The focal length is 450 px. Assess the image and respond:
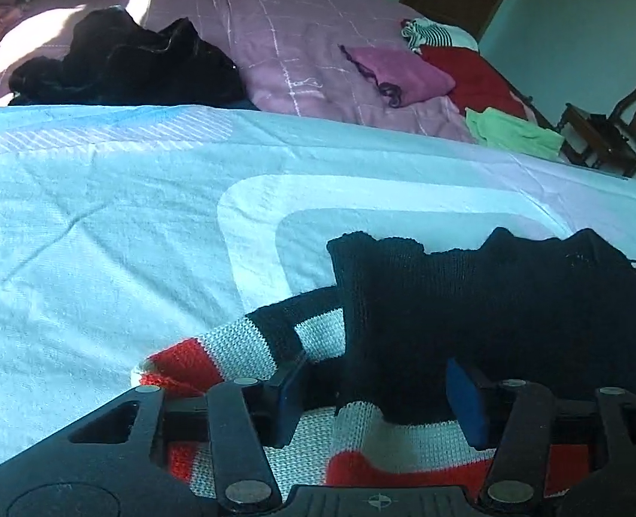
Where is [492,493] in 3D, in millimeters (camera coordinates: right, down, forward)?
(26, 36, 58)

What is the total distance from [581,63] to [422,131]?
2354mm

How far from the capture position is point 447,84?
1052 mm

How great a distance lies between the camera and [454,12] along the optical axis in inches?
113.22

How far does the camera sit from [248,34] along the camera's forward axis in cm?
97.0

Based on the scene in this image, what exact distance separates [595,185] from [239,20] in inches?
38.37

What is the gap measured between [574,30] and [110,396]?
3.286 metres

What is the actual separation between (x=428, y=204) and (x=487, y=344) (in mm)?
98

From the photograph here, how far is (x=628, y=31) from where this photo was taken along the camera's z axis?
2.013 m

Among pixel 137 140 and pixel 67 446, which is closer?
pixel 67 446

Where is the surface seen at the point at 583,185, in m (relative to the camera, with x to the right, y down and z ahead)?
(0.246, -0.070, 0.364)

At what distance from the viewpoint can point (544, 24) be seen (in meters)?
2.627

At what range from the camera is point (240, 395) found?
9.7cm

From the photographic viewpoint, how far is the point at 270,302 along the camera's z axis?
0.174 m

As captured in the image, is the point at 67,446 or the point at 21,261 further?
the point at 21,261

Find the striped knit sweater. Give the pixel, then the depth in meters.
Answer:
(524, 315), 0.199 meters

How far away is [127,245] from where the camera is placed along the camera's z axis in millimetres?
172

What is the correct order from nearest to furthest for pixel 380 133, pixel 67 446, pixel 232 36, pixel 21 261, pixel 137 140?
pixel 67 446
pixel 21 261
pixel 137 140
pixel 380 133
pixel 232 36
